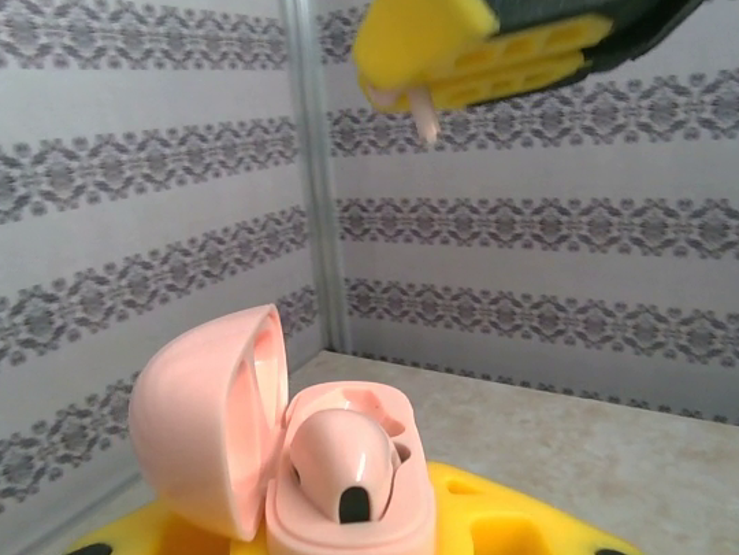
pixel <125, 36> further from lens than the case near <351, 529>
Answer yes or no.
Yes
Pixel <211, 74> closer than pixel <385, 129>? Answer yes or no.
Yes
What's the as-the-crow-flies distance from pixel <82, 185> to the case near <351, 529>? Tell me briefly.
0.588 m or so.
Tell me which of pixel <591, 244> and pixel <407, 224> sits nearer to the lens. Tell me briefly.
Pixel <591, 244> is nearer.
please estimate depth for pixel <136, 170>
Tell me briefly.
Roughly 0.603 m from the viewpoint.
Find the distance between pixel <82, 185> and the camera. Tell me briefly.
Somewhere near 0.549 m.
